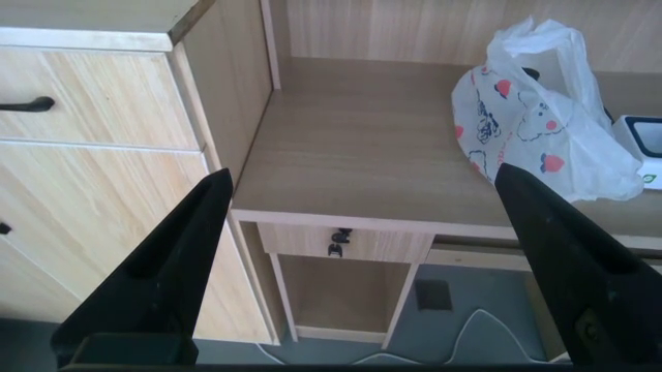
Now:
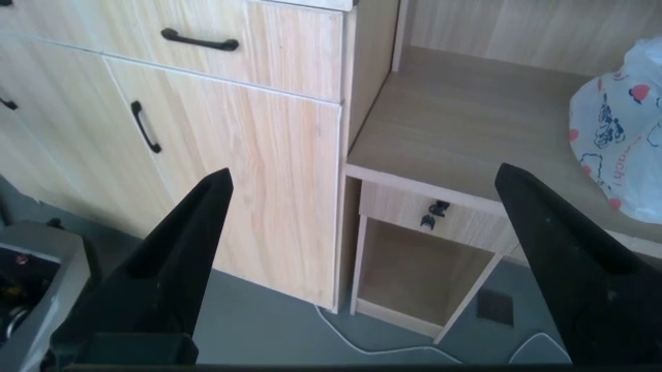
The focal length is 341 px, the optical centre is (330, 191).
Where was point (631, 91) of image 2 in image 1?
[496, 86]
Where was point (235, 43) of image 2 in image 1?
[49, 101]
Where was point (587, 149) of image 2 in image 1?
[472, 145]
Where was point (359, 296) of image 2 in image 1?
[297, 323]
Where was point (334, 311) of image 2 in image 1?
[276, 343]
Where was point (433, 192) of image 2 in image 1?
[332, 222]
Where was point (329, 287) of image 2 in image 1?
[261, 325]
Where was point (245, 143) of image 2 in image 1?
[111, 205]
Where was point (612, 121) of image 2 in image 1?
[488, 115]
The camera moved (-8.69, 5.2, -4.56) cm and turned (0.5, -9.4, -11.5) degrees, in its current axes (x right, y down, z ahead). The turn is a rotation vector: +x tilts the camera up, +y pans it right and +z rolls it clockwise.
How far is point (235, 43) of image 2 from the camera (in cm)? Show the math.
Match in image 1: (49, 101)
Lens distortion: small
With the camera's turn undone = (49, 101) rotated by (-0.5, 9.4, 11.5) degrees = (152, 70)
Shift in x = 152 - 235 = -83 px
Pixels from centre = 152 - 330 = -178 px
Depth = (focal length * move right - pixels from centre * move ahead) / shift = (341 * (-8.69) - (-178) * (-4.56)) / (-83) = (-2963.29 - 811.68) / (-83) = -3774.97 / (-83) = 45.5 cm
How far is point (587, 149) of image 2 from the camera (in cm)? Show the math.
Match in image 1: (472, 145)
Lens distortion: small
With the camera's turn undone = (472, 145) rotated by (-0.5, 9.4, 11.5) degrees = (550, 182)
Shift in x = 550 - 587 = -37 px
Pixels from centre = 550 - 330 = 220 px
Depth = (focal length * move right - pixels from centre * move ahead) / shift = (341 * (-8.69) - 220 * (-4.56)) / (-37) = (-2963.29 - (-1003.2)) / (-37) = -1960.09 / (-37) = 53.0 cm
